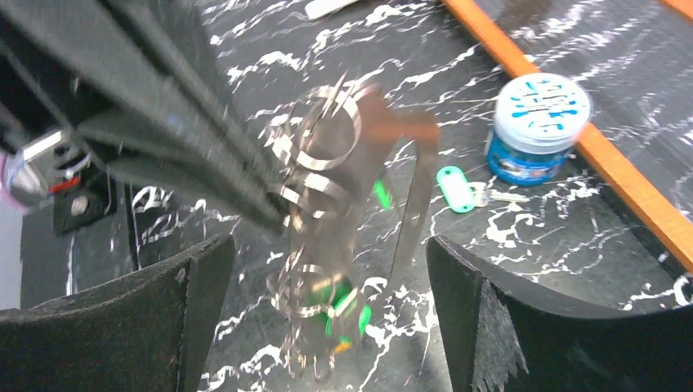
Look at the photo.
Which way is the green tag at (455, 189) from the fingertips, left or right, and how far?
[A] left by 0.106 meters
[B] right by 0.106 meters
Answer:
[B]
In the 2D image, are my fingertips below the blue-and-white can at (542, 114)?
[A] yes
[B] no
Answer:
[A]
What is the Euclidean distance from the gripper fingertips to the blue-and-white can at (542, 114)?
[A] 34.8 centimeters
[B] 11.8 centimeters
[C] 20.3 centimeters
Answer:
[C]
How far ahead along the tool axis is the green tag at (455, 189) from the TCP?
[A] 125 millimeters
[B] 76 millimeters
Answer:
[A]
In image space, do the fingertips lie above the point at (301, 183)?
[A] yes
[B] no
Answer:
[B]
